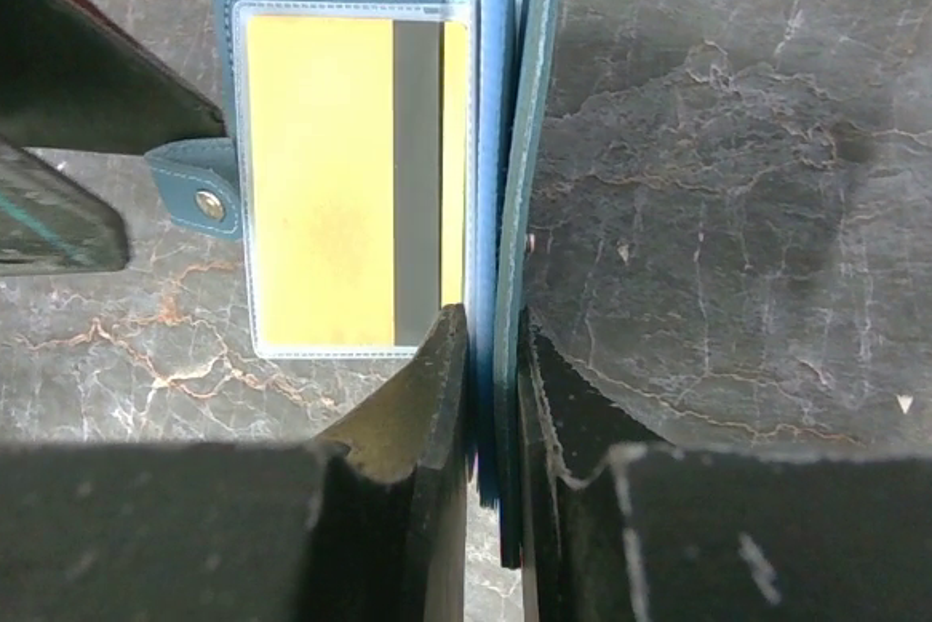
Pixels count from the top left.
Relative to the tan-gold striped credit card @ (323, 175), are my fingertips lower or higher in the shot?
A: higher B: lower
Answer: B
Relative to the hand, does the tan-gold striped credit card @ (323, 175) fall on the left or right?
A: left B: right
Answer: A
